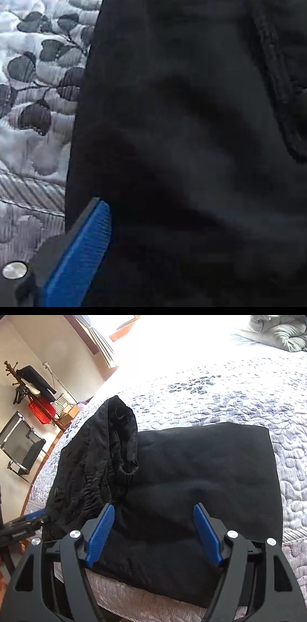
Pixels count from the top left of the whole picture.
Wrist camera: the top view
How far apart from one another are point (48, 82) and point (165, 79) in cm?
9.5

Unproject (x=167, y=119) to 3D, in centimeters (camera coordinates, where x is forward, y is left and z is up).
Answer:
(12.5, -0.5, 1.2)

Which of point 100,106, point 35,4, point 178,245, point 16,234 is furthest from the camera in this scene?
point 35,4

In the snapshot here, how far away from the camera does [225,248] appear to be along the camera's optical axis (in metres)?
0.110

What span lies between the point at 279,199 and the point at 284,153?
0.053 ft

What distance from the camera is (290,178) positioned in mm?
111

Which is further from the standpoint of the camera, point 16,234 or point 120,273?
point 16,234

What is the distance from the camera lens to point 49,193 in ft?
0.574

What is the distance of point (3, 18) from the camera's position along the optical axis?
0.212 metres

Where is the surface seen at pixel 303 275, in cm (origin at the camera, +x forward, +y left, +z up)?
(10.6, -5.0, -4.5)

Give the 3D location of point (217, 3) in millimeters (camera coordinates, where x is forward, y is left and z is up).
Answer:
(129, -25, 62)

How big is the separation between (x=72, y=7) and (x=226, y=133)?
16.0cm

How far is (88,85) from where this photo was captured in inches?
5.72

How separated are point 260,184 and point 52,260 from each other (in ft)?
0.237

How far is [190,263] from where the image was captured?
11.5cm

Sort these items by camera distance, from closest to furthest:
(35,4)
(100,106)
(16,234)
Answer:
(100,106), (16,234), (35,4)

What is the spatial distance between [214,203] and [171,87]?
46 mm

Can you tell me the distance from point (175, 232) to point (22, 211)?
9.5 cm

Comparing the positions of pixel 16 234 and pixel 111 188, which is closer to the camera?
pixel 111 188

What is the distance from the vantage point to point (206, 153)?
0.119 meters

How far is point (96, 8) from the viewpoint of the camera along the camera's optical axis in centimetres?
21.6

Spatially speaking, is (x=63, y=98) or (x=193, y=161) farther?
(x=63, y=98)

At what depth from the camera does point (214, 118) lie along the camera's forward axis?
0.120m
